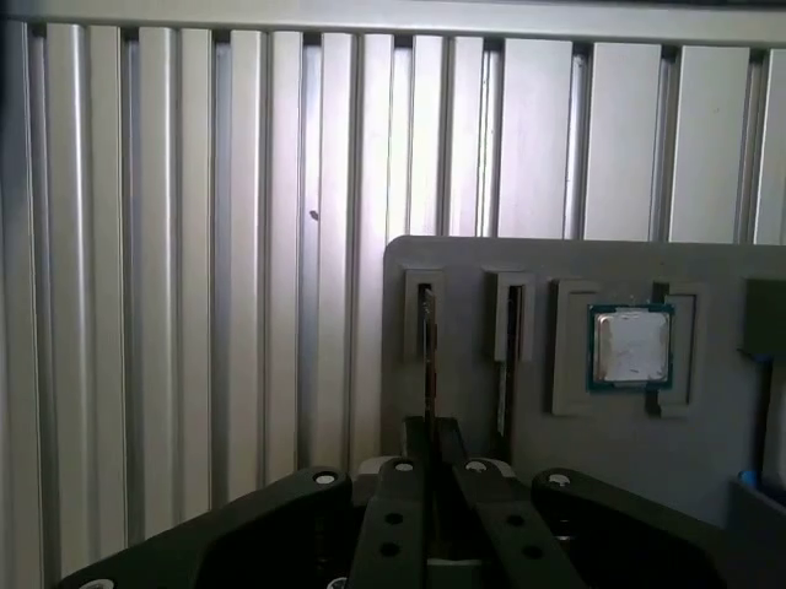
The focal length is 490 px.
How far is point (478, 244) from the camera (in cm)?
20.8
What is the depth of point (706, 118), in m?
0.212
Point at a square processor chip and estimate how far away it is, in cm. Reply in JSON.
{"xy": [629, 356], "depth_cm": 20.0}
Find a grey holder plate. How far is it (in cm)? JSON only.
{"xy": [672, 444], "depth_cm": 21.6}
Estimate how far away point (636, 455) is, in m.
0.216
